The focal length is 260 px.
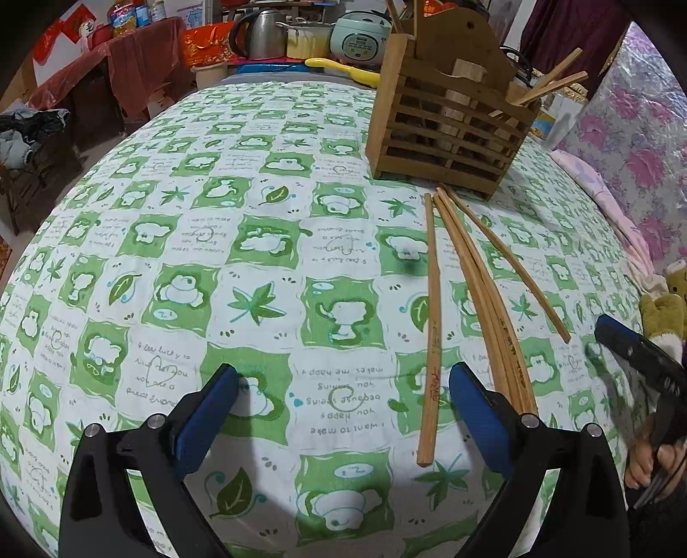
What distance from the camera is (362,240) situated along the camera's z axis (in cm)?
17.3

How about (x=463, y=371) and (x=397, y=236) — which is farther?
(x=397, y=236)

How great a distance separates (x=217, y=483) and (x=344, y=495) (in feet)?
0.180

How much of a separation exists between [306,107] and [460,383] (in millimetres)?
392

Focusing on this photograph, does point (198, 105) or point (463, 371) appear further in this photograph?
point (198, 105)

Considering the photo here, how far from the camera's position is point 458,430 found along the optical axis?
11.3 cm

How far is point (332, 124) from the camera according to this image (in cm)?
28.3

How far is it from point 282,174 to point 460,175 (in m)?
0.169

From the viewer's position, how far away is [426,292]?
0.158 metres

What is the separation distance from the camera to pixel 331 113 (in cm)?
30.6

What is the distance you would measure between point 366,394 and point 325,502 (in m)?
0.055

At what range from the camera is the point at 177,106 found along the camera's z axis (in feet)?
1.038

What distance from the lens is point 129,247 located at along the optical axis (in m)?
0.137

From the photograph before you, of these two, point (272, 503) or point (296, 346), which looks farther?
point (296, 346)

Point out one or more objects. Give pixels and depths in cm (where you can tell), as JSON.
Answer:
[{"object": "slatted wooden utensil holder", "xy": [451, 120], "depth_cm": 17.7}, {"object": "green-and-white tablecloth", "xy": [257, 257], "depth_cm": 15.1}, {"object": "yellow utensil", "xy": [343, 69], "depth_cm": 50.5}, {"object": "kettle", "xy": [257, 34]}, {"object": "plush toy", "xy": [670, 300]}, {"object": "rice cooker", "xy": [360, 34]}]

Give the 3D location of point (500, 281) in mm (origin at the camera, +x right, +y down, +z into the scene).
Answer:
(120, -9, 179)

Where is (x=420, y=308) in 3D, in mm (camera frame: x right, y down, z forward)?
(44, 9, 151)

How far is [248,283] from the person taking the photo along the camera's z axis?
0.458 ft
